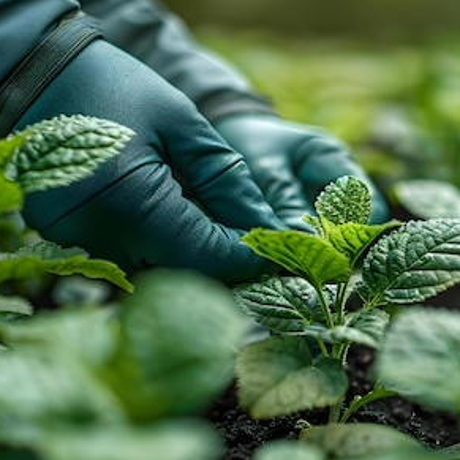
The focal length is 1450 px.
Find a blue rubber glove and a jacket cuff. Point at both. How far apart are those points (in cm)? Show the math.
Blue rubber glove: pixel (149, 177), depth ≈ 80.6 cm
Jacket cuff: pixel (32, 76), depth ≈ 81.3 cm
Offset across the image ≈ 8.8 cm
Depth offset = 81.3 − 80.6 = 0.7 cm
Straight-line distance = √(offset across the image² + depth offset²) = √(8.8² + 0.7²) = 8.8 cm
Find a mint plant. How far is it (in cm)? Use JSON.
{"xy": [343, 297], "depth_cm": 74.7}
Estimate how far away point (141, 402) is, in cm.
58.8
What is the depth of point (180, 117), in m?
0.834
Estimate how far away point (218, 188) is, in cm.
83.5
